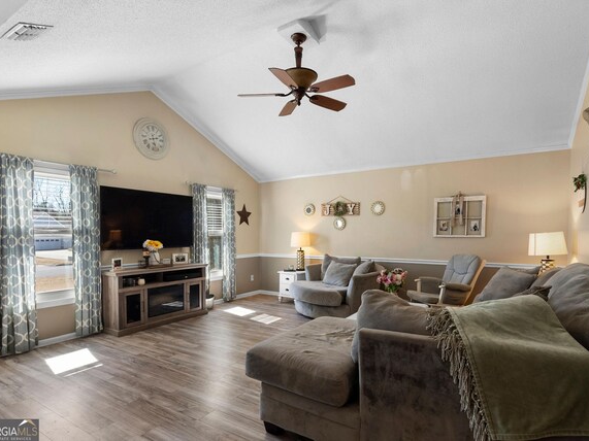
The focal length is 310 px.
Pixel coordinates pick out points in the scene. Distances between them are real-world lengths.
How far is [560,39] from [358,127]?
2.49m

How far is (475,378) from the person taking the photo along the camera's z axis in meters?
1.25

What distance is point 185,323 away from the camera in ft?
15.6

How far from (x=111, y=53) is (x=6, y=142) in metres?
1.67

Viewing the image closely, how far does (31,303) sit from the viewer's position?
3690 millimetres

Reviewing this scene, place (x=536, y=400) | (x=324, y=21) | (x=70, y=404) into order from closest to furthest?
(x=536, y=400) → (x=70, y=404) → (x=324, y=21)

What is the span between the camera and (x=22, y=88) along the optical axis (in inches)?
141

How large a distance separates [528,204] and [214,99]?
16.3 ft

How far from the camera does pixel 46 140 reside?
12.9 ft

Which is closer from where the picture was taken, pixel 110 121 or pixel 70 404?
pixel 70 404

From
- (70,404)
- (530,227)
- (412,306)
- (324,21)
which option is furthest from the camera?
(530,227)

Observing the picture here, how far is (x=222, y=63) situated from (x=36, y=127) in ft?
7.80

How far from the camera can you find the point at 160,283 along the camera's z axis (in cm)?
461

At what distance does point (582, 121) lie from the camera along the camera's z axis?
334 cm

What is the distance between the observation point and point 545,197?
427 cm

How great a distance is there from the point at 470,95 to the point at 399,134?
1140 mm

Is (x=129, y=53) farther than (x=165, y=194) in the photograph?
No

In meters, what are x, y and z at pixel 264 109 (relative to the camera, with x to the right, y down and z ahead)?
(-0.46, -1.74, 4.89)

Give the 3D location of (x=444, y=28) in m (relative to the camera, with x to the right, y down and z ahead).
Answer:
(1.48, -1.90, 3.04)

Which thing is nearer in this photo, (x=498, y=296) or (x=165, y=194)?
(x=498, y=296)

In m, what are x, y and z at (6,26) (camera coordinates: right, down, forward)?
(-2.03, -1.38, 2.27)

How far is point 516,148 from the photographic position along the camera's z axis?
443 cm

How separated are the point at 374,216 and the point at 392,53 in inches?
113
